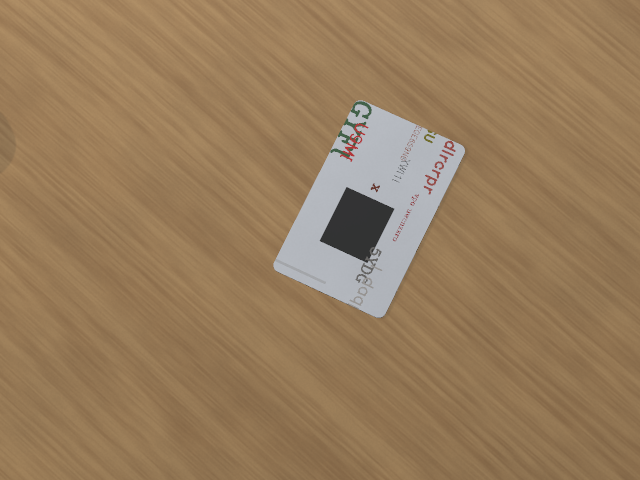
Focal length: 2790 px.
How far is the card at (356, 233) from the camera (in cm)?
125.0
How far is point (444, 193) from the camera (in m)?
1.220
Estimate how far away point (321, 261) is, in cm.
121.6
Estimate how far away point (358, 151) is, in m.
1.227
